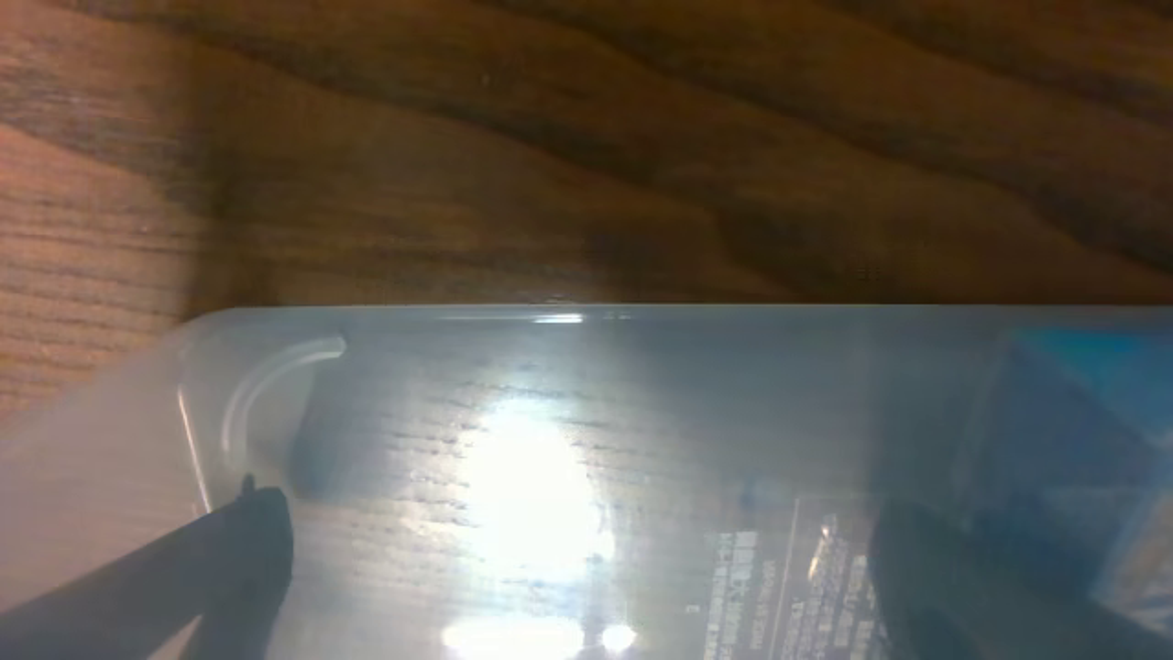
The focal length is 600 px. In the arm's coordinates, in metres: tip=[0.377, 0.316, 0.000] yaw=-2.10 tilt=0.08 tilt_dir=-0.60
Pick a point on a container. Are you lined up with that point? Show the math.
Container: at (583, 479)
Going straight down, the gripper lands at: (580, 508)
Error right in the image ≈ 0.000 m
Error up in the image ≈ 0.006 m
Image right, in the arm's axes = (cos(yaw), sin(yaw)) = (cos(-2.10), sin(-2.10)) = (-0.505, -0.863)
Image up, in the arm's axes = (-sin(yaw), cos(yaw)) = (0.863, -0.505)
Move = error right * image right + error up * image up = 0.000 * (-0.505, -0.863) + 0.006 * (0.863, -0.505) = (0.005, -0.003) m
Goal = tip + move = (0.377, 0.316) + (0.005, -0.003) = (0.382, 0.313) m
Distance to move = sqrt(0.005^2 + (-0.003)^2) = 0.006 m
Lined up (within 0.02 m)? 0.006 < 0.02, so yes
